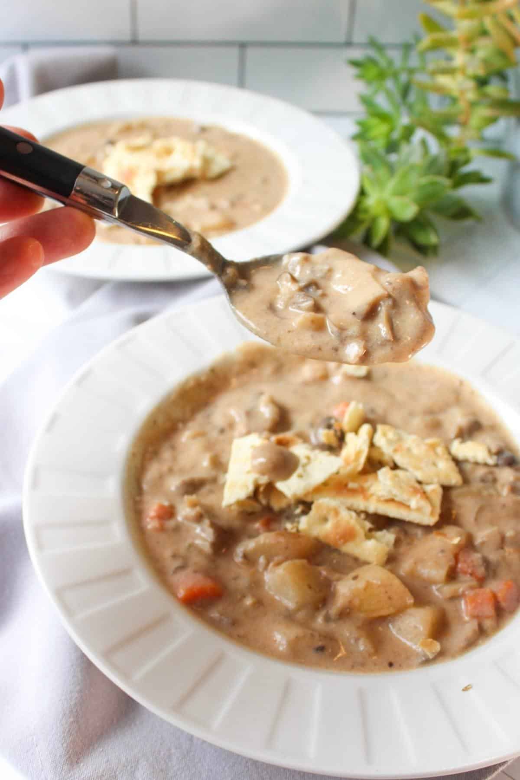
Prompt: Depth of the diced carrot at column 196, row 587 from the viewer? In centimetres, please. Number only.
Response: 43.9

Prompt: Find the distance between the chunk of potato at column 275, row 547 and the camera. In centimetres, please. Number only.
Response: 45.3

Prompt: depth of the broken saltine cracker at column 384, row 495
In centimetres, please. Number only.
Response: 46.7

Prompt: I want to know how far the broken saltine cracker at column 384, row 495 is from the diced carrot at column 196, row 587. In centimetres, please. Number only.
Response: 7.9

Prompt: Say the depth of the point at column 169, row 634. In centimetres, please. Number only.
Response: 42.1

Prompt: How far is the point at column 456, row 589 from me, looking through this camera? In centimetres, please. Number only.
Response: 44.5

